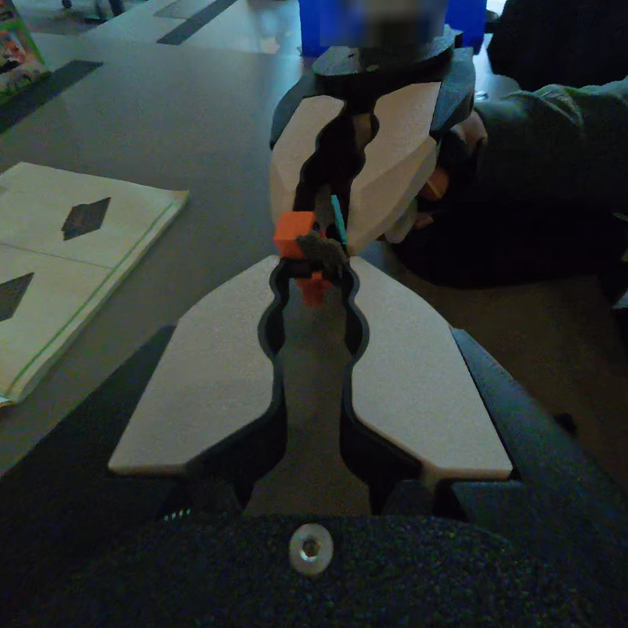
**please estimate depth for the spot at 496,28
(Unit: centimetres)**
74.5

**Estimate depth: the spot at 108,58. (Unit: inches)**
20.3

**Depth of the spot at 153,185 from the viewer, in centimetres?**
33.9

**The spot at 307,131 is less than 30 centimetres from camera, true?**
yes

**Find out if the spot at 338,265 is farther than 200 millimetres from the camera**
no

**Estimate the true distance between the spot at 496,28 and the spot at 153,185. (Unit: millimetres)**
820

